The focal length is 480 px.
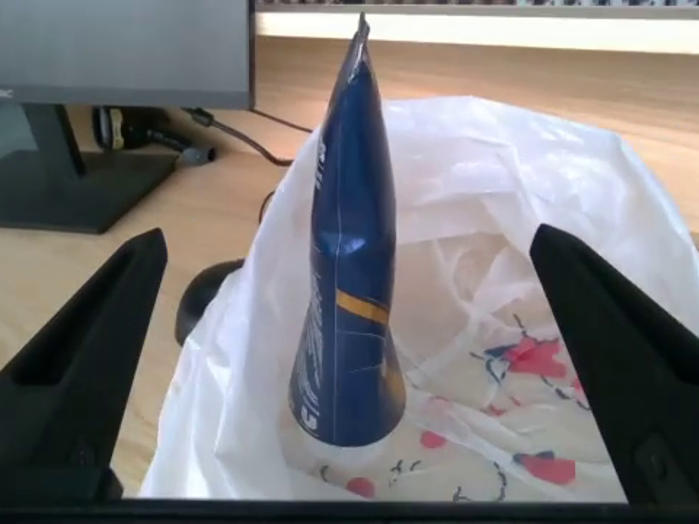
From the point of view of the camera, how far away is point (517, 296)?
0.33 metres

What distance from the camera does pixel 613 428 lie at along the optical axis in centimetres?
9.3

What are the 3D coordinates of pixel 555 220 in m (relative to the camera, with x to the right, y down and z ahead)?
(0.117, -0.024, 0.285)

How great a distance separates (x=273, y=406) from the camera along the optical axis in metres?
0.21

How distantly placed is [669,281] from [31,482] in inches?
11.68

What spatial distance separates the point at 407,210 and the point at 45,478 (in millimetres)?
274

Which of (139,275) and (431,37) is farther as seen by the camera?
(431,37)

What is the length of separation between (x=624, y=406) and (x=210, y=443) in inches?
5.49

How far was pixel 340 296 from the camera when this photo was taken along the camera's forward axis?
162 millimetres

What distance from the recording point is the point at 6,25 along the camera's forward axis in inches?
16.71

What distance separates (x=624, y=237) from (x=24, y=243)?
46.4 centimetres

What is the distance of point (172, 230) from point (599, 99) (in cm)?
38.4

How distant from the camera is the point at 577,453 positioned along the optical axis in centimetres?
24.8

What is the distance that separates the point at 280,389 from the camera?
22.2cm

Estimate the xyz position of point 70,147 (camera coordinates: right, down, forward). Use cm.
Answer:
(-29.8, -12.2, 49.7)

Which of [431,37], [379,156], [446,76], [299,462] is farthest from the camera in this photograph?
[446,76]

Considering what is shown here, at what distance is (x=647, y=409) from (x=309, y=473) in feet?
0.57

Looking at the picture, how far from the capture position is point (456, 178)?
0.29 m

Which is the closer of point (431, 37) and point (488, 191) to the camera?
point (488, 191)

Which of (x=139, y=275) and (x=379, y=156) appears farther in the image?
(x=379, y=156)

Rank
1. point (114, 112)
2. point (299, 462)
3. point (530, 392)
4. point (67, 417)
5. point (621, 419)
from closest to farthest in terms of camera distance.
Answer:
point (67, 417), point (621, 419), point (299, 462), point (530, 392), point (114, 112)

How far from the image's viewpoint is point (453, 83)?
0.46m

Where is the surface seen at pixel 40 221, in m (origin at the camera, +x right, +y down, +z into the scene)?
(-0.288, -0.037, 0.430)
